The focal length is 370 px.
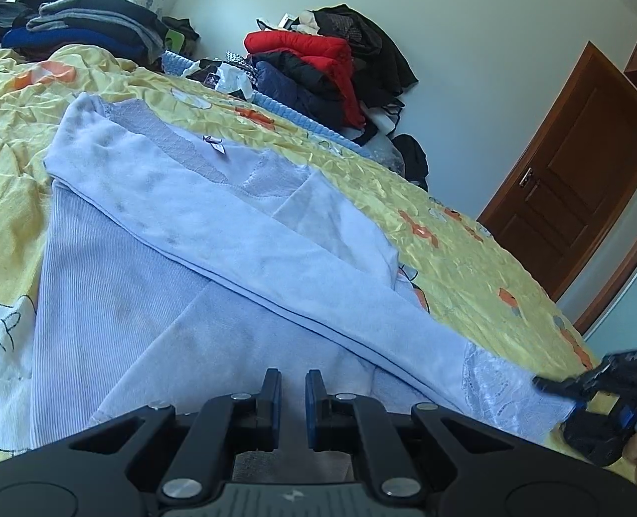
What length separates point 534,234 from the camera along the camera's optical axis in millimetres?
2264

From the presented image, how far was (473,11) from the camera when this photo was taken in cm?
185.0

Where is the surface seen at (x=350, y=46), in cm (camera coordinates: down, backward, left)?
(-105.7, -163.6, -17.1)

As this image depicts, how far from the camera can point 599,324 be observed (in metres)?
1.271

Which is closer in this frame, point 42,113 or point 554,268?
point 42,113

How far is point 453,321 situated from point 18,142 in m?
0.396

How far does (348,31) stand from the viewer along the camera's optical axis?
1.626m

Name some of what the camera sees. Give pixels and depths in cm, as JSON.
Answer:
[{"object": "brown wooden door", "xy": [581, 157], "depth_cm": 200.4}]

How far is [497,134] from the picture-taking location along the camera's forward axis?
2116mm

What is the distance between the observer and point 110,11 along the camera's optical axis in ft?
1.548

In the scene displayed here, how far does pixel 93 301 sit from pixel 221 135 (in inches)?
13.17

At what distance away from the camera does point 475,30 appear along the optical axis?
189.8cm

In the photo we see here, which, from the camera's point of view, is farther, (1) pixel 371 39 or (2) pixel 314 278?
(1) pixel 371 39

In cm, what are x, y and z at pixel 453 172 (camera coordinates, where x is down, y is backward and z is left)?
(-56.3, -226.2, -87.4)

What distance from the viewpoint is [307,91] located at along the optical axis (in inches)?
61.17

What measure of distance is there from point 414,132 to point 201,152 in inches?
84.20

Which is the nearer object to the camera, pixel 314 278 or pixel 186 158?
pixel 314 278

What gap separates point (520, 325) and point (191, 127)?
0.509 m
